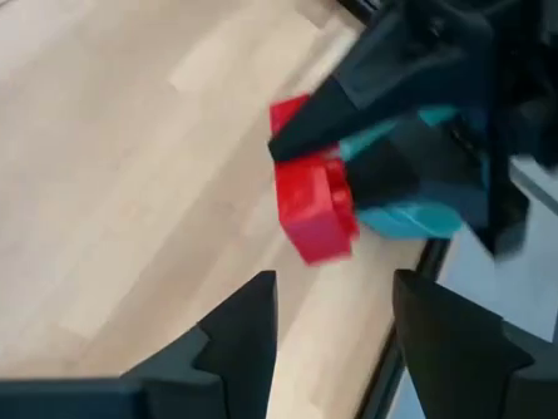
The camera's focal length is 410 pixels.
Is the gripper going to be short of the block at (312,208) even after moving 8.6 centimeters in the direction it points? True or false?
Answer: false
